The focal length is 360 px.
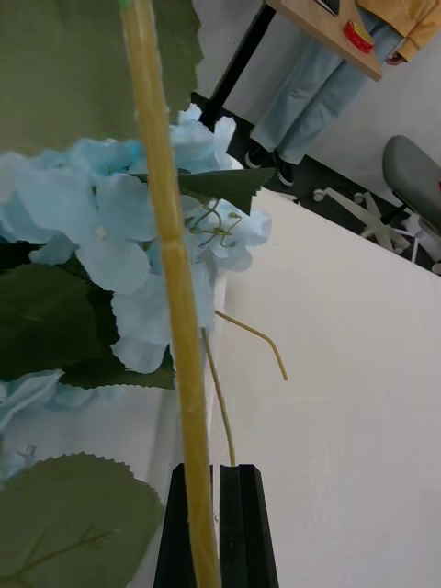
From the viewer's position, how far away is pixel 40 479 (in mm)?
178

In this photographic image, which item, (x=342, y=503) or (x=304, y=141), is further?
(x=304, y=141)

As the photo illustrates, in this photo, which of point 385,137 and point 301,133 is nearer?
point 301,133

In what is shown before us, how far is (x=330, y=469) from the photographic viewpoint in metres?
0.363

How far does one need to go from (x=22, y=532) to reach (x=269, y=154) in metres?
2.046

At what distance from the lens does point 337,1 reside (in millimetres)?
962

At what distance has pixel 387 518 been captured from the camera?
0.369 meters

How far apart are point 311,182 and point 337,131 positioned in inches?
12.34

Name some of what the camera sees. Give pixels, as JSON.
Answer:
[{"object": "yellowish-green flower stem", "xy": [170, 266]}]

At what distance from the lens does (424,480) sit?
42.2 centimetres

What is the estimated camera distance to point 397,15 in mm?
1371

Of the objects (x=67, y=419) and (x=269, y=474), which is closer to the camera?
(x=67, y=419)

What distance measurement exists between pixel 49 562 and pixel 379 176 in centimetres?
256.2

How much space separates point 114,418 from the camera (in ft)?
0.902

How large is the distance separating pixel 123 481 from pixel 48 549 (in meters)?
0.047

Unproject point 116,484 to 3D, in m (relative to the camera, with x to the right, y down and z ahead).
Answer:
(-0.059, 0.109, 0.205)

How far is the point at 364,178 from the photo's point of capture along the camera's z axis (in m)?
2.321

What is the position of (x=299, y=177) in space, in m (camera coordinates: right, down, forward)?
(0.467, -0.668, 2.060)
